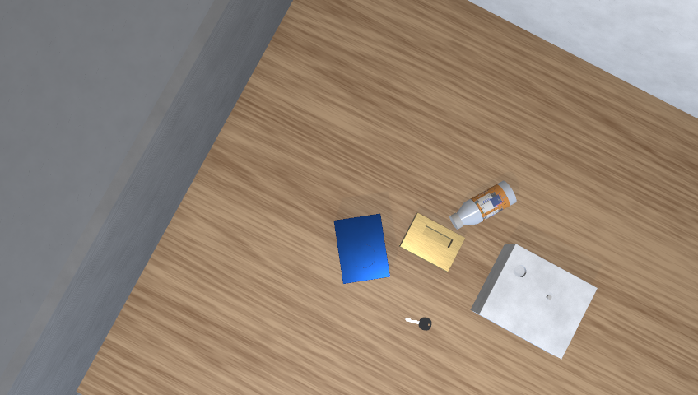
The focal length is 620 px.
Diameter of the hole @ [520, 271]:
2.3 centimeters
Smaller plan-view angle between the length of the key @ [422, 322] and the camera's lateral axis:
14°
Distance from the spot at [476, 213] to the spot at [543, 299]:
19.8 centimeters
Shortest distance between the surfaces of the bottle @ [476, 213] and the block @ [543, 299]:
6.2 centimeters
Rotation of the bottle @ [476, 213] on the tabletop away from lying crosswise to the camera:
29°
